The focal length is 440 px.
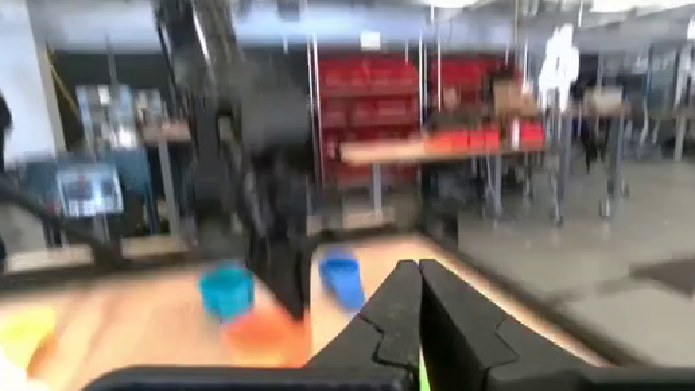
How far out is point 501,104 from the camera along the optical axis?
3.57 m

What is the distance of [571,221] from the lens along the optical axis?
12.130ft

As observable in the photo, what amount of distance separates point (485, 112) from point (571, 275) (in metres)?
1.59

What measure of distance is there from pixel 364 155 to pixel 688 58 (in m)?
4.31

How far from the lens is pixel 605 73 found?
4911 mm

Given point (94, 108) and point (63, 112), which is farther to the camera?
point (63, 112)

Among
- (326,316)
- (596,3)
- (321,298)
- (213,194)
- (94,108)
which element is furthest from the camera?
(596,3)

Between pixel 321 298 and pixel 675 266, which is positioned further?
pixel 675 266

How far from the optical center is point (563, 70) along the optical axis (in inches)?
131.28

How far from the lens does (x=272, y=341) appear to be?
0.42 meters

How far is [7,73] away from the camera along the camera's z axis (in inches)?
167.79

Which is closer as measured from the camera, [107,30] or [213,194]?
[213,194]

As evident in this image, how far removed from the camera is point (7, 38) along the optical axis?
4210 millimetres

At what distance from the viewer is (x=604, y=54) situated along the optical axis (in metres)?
4.85

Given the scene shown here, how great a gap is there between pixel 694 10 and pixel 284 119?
6.14 m

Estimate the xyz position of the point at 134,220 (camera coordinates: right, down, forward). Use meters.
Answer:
(-1.334, 0.157, 2.799)

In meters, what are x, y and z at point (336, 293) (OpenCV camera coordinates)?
(-0.014, 0.129, 0.577)

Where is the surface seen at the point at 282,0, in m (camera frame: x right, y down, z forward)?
(-0.658, -1.978, 4.494)

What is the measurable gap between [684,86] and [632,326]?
4278mm

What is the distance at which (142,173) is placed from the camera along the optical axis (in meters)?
2.62

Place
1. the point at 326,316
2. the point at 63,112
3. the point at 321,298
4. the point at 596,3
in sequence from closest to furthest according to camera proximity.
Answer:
the point at 326,316, the point at 321,298, the point at 63,112, the point at 596,3

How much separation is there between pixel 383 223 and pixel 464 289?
772mm

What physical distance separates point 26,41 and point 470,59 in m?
4.38
